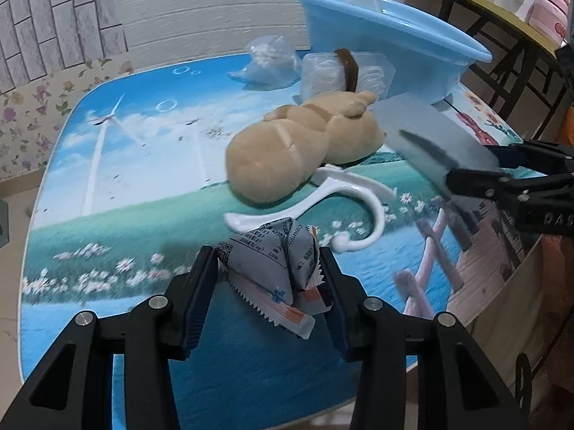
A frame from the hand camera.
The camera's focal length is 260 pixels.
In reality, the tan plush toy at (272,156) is 0.041 m wide.
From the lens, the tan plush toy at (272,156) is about 0.134 m away.
